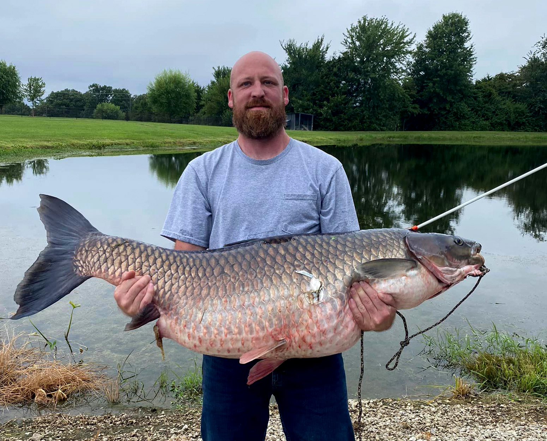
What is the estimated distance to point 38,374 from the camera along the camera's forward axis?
4.34 metres

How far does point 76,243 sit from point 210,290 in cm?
82

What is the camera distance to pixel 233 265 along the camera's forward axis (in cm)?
238

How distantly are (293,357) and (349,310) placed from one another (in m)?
0.40

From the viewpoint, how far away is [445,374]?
4.89 metres

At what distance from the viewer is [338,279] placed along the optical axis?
2.31 meters

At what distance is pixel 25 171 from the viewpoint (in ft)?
53.8

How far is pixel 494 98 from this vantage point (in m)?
59.7

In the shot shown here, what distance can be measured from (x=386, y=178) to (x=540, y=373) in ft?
52.1

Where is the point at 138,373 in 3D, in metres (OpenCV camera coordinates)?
(-1.45, 1.64, 4.79)

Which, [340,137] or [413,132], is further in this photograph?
[413,132]

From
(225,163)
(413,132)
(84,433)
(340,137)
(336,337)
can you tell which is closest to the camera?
(336,337)

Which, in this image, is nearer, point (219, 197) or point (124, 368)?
point (219, 197)

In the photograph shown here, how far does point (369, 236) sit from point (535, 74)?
218ft

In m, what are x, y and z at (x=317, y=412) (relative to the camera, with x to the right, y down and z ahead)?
(0.24, 1.03, 2.40)

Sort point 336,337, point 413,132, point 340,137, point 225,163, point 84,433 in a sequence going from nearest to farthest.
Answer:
1. point 336,337
2. point 225,163
3. point 84,433
4. point 340,137
5. point 413,132

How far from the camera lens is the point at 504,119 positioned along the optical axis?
57219 mm

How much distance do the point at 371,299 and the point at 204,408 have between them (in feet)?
3.71

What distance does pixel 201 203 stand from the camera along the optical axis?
2.66 meters

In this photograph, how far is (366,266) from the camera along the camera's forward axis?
7.59ft

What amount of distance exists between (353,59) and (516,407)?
2332 inches

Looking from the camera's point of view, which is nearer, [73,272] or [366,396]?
[73,272]

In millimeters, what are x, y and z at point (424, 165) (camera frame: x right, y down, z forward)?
(8440, -3057, 25047)
